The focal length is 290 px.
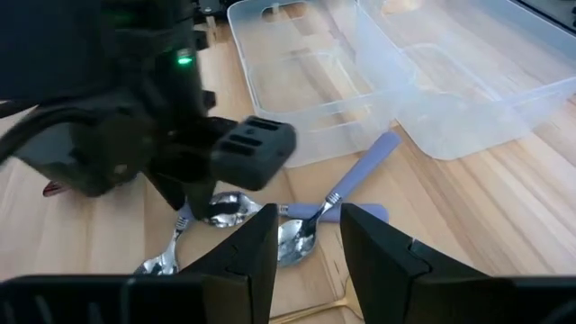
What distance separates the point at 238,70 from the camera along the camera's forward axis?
39.5 centimetres

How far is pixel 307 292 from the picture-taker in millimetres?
223

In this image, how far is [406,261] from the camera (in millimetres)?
64

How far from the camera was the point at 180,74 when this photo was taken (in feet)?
0.557

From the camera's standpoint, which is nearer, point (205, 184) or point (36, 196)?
point (205, 184)

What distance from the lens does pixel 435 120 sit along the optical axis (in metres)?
0.262

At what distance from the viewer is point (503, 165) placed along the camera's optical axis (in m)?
0.281

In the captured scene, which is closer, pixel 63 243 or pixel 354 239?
pixel 354 239

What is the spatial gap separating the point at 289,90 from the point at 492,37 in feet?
0.990

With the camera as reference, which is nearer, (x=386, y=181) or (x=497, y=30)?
(x=386, y=181)

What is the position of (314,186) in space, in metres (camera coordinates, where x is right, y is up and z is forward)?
(0.028, -0.022, 0.279)

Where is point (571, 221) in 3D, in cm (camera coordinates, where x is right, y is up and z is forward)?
(24.1, -4.9, 24.4)

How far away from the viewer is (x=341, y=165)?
0.293m

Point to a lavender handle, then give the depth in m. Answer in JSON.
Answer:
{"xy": [346, 184], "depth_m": 0.268}

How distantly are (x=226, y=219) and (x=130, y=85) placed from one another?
5.78 inches

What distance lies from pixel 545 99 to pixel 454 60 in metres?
0.155

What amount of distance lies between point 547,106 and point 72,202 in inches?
17.86

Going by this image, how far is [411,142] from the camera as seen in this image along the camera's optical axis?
305 mm
